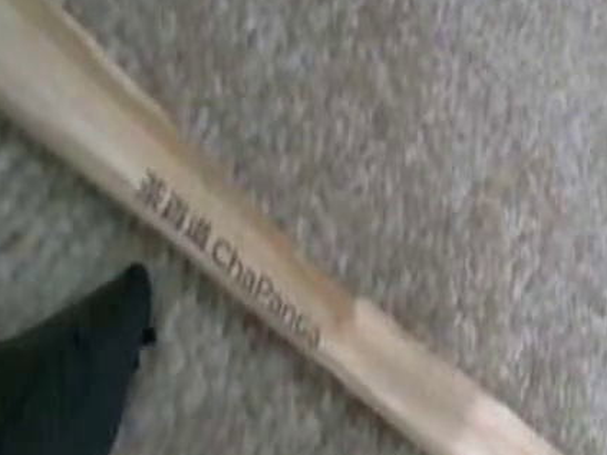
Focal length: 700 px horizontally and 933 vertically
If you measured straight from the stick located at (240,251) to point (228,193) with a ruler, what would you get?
0.008 metres.
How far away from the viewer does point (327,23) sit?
0.166 metres.
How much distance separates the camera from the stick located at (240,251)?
0.116 metres.
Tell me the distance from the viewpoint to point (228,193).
0.118 metres.
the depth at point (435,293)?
0.162 metres.
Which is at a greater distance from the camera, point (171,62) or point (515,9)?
Point (515,9).
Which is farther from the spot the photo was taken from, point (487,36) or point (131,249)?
Point (487,36).
